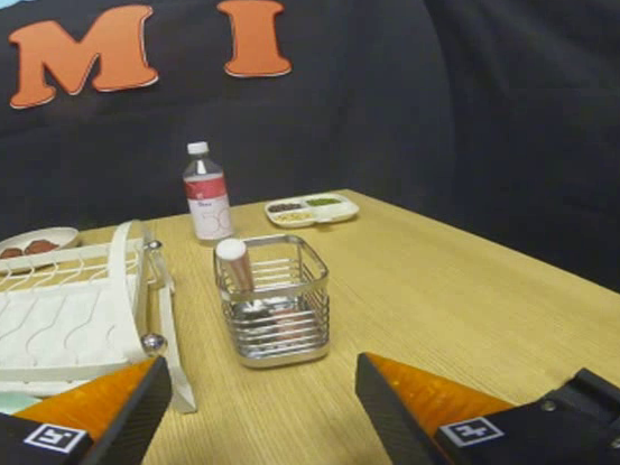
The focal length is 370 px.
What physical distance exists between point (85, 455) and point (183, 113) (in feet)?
2.468

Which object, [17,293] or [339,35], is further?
[339,35]

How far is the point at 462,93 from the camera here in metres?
0.846

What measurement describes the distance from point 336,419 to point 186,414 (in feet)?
0.347

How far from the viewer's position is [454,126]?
921 millimetres

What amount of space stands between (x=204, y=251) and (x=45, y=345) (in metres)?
0.275

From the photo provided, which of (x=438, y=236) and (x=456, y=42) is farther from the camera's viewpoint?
(x=456, y=42)

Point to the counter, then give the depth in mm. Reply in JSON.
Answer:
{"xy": [419, 291], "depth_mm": 379}

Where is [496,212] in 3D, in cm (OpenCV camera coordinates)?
(50.0, -6.2, 89.0)

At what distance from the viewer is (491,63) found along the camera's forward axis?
28.77 inches

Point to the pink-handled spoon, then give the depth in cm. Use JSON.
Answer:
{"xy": [233, 262], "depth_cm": 28.2}

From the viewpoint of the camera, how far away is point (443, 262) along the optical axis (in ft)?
1.451

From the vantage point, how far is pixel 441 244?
498mm

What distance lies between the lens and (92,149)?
2.120ft

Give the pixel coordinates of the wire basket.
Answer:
(274, 303)

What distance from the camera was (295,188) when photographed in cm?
84.8

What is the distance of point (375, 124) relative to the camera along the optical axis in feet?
2.830

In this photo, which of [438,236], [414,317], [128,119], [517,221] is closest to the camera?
[414,317]

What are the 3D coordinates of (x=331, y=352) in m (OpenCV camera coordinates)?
(0.021, 0.115, 0.294)

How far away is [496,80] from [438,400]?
0.910 meters
